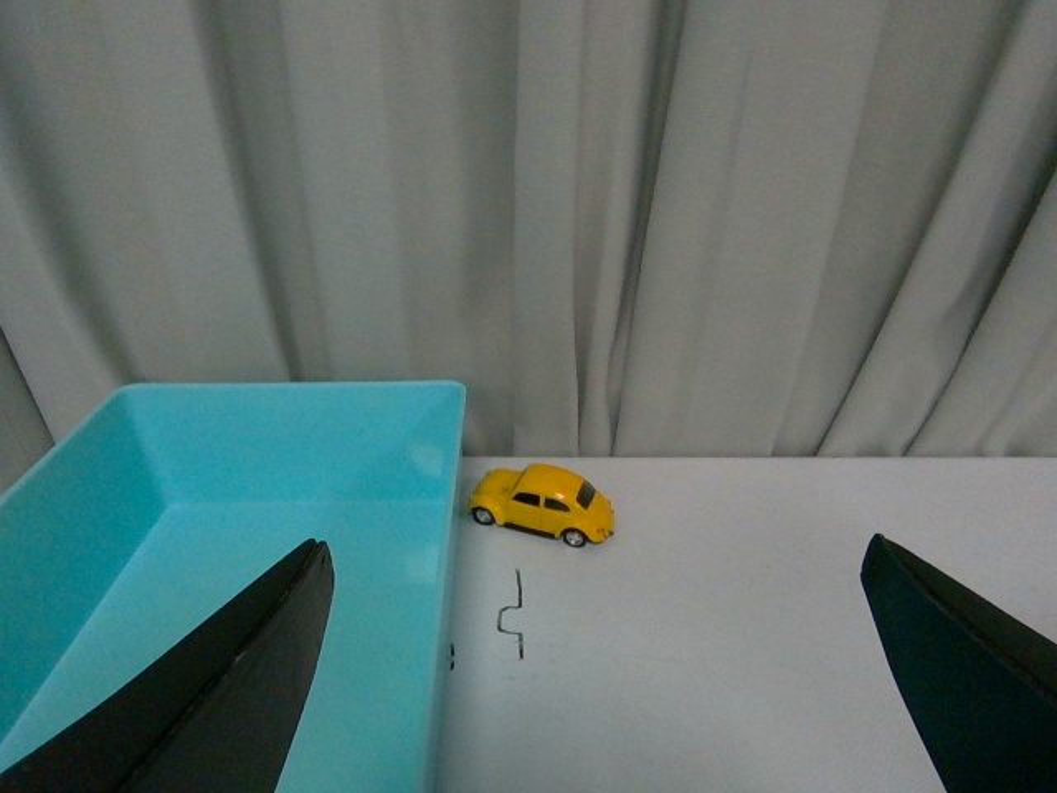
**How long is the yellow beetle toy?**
About 10.1 cm

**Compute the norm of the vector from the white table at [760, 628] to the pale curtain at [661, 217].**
About 27.1 cm

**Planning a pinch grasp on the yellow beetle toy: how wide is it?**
About 4.8 cm

